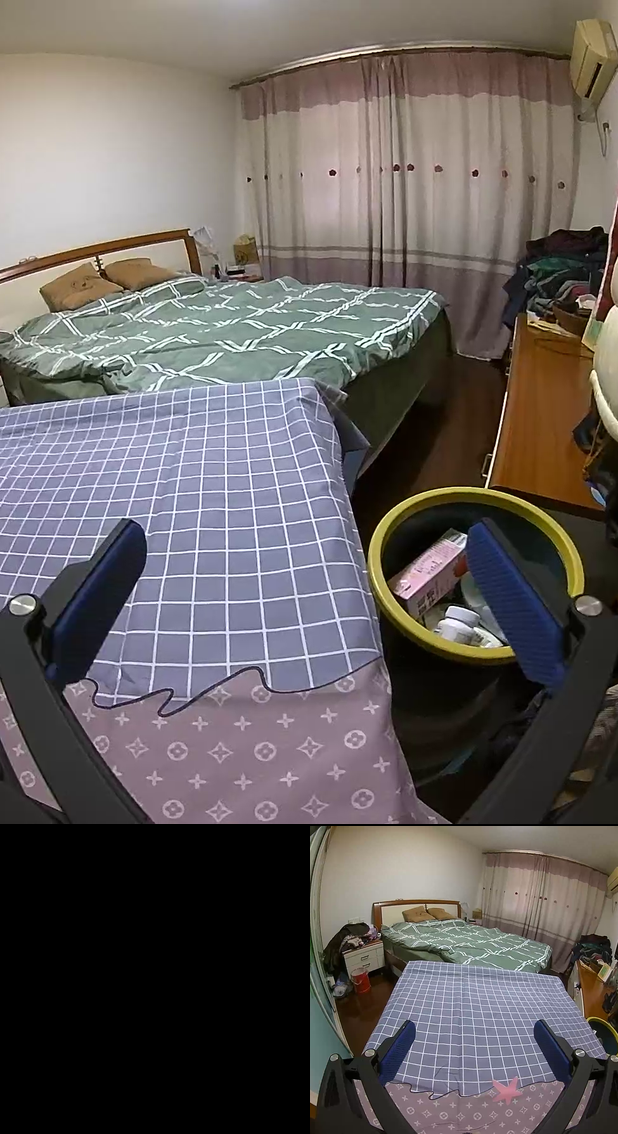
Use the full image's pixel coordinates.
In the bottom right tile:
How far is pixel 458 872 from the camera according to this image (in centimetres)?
253.9

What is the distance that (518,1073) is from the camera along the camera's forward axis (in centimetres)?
22.1

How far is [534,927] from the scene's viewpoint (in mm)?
2703

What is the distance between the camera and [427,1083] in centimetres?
19.6

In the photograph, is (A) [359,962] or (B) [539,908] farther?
(B) [539,908]

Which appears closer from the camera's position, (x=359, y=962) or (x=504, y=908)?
(x=359, y=962)

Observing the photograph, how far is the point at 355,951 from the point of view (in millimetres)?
1397

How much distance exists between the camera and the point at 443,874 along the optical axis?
2312 millimetres

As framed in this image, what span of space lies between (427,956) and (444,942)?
0.311m

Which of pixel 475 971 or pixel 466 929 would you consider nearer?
pixel 475 971

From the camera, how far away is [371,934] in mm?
1594

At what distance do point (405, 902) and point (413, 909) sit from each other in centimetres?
19.1

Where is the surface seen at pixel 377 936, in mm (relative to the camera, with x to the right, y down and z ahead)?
(-1225, -613, 1738)

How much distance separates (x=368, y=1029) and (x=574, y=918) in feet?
11.948

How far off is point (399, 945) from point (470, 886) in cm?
256.4

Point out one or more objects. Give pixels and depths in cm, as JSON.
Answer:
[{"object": "blue checked tablecloth", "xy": [474, 1010], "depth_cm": 37.3}, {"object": "red bucket", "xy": [361, 981], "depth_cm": 139.2}, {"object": "green bed", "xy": [469, 944], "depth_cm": 145.9}]

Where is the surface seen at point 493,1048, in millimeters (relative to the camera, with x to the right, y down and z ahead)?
(59, 143, 274)

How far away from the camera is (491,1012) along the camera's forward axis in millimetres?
378
